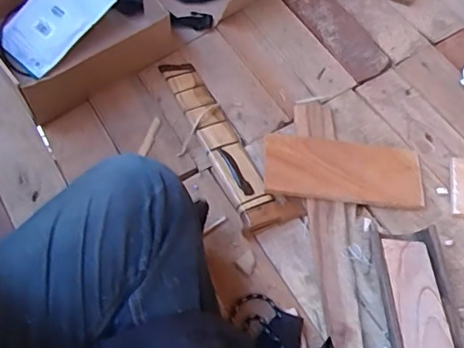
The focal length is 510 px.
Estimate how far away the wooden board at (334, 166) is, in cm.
76.3
